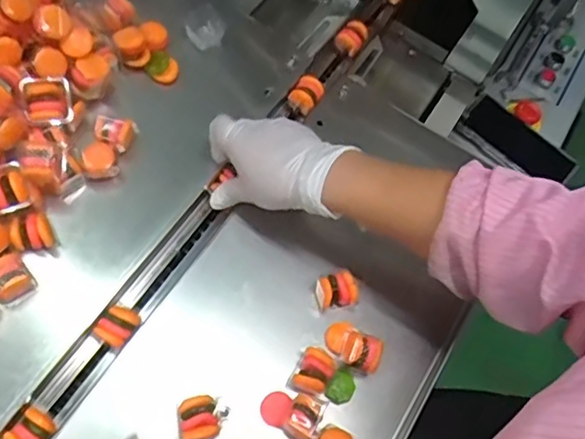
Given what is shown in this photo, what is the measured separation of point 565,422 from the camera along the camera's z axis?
25.7cm

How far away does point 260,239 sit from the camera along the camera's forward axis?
55.4 centimetres

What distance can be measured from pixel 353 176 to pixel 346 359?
15.9 centimetres

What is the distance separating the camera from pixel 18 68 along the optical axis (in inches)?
21.19

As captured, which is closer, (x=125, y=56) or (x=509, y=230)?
(x=509, y=230)

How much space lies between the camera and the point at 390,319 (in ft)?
1.783

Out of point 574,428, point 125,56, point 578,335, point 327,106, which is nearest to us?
point 574,428

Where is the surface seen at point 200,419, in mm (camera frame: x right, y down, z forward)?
(-71, 155, 463)

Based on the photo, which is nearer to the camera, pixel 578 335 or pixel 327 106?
pixel 578 335

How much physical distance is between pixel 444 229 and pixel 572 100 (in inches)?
26.02

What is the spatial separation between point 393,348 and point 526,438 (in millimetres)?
258

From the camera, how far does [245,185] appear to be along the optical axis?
0.512m

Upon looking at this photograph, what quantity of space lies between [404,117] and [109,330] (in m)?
0.377

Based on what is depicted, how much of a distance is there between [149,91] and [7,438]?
0.351 m

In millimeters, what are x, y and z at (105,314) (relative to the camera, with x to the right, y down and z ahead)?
(-156, 79, 502)

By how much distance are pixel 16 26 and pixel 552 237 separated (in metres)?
0.480

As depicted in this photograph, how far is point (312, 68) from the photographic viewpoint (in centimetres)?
72.5

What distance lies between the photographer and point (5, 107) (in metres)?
0.519

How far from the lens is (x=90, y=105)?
587 mm

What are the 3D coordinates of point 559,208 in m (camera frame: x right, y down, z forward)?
(0.179, -0.007, 0.401)

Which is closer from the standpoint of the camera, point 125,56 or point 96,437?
point 125,56

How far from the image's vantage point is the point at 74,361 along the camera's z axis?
513mm

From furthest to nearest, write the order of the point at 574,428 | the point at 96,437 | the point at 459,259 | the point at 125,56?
1. the point at 96,437
2. the point at 125,56
3. the point at 459,259
4. the point at 574,428
